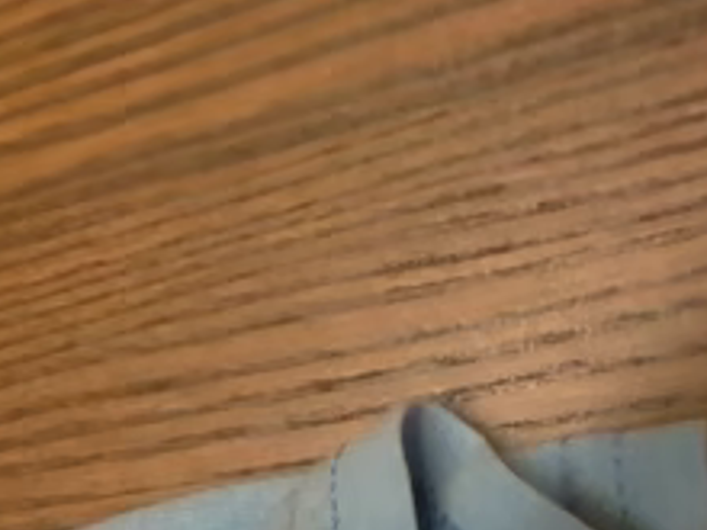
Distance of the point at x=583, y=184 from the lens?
Roughly 5.4 inches
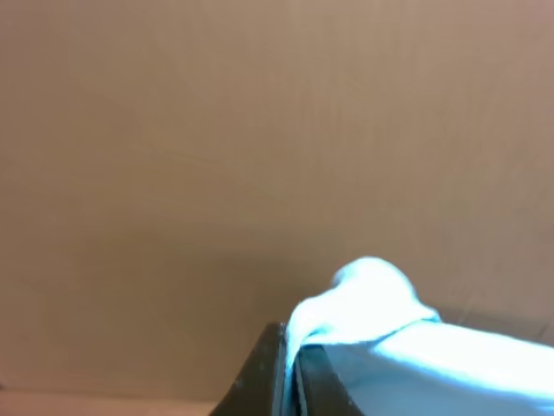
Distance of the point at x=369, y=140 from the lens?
Roughly 14.5 inches
